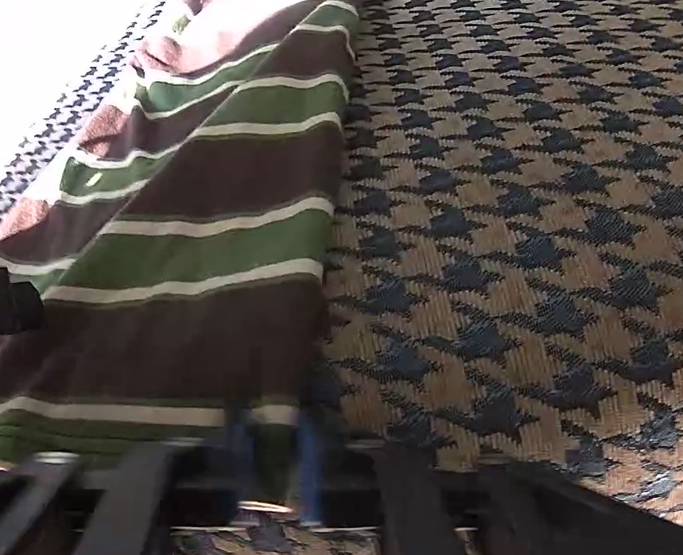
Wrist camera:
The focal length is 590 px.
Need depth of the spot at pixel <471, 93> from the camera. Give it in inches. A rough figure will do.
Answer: 10
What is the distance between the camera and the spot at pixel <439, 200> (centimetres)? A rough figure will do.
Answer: 20
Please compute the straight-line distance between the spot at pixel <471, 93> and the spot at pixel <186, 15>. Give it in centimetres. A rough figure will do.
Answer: 23
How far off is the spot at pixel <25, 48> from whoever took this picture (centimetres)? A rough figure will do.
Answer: 55
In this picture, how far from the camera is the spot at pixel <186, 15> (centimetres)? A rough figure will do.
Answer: 37
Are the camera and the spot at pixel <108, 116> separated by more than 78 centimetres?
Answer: No
